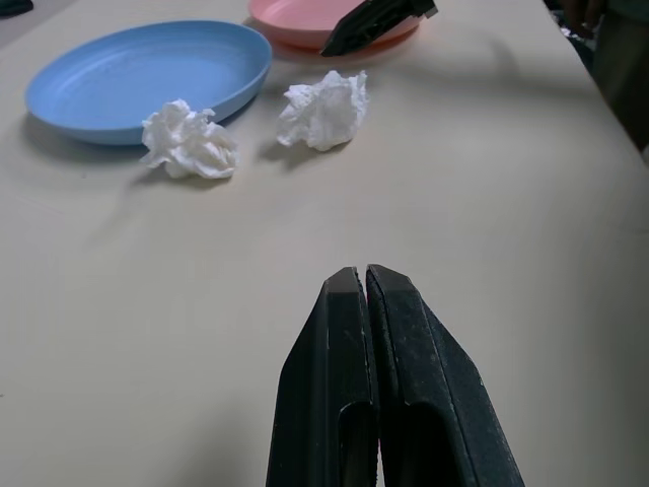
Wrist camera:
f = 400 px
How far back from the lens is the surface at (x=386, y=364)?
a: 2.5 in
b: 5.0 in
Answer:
a
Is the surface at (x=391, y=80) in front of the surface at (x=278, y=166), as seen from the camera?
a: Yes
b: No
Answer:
b
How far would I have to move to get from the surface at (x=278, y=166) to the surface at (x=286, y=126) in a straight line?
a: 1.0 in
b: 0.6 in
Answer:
a
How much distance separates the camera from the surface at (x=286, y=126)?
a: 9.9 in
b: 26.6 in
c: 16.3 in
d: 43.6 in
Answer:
a
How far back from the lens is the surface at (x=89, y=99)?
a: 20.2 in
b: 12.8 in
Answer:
b
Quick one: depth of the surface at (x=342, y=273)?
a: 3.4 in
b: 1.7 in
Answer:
a
